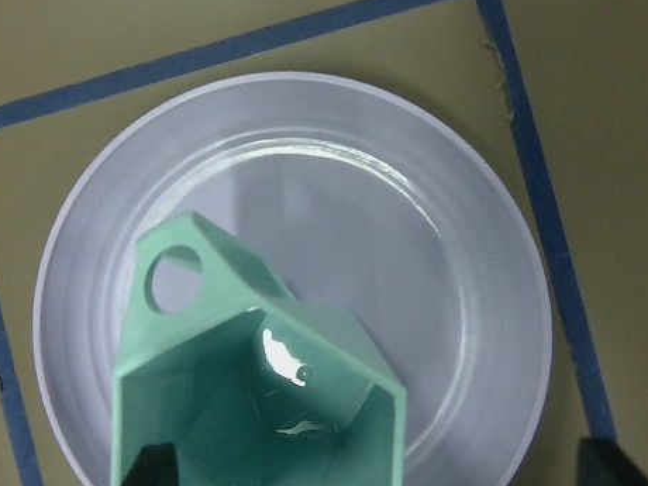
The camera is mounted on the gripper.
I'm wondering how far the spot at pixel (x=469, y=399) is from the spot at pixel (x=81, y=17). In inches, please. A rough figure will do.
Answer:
9 inches
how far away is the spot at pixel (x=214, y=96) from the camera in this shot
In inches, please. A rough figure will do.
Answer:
10 inches
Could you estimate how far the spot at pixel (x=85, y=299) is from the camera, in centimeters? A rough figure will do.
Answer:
27 centimeters
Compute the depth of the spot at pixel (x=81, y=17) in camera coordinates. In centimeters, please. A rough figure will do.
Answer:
28 centimeters
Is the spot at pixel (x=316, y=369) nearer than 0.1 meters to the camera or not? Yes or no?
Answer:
No
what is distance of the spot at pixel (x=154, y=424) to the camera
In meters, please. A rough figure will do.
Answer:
0.20 meters
